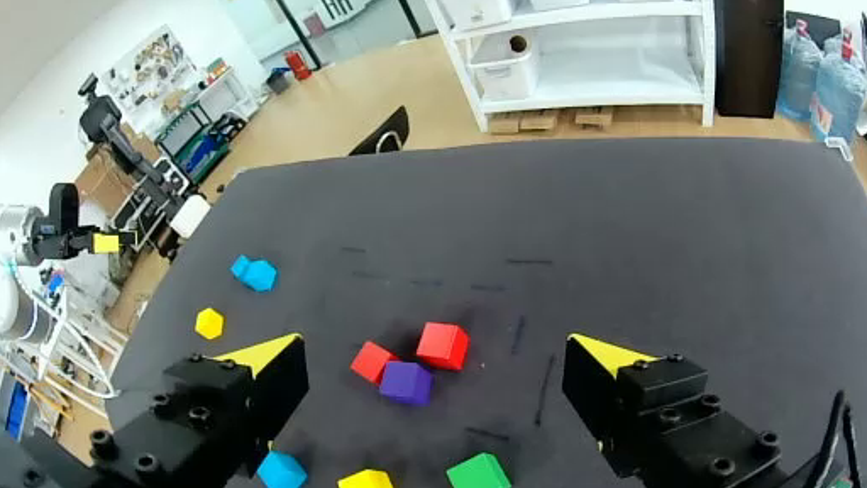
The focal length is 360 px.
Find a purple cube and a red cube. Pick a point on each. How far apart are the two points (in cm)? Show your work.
Purple cube: pixel (405, 383), depth: about 25.8 cm
Red cube: pixel (442, 346), depth: about 27.1 cm
Offset across the image: about 4.1 cm
Depth offset = 27.1 - 25.8 = 1.3 cm
Total distance = sqrt(offset across the image^2 + depth offset^2) = sqrt(4.1^2 + 1.3^2) = 4.3 cm
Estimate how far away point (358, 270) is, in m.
0.407
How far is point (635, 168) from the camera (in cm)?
35.2
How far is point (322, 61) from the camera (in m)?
4.142
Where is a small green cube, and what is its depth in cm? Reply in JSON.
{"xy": [480, 480], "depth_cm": 18.7}
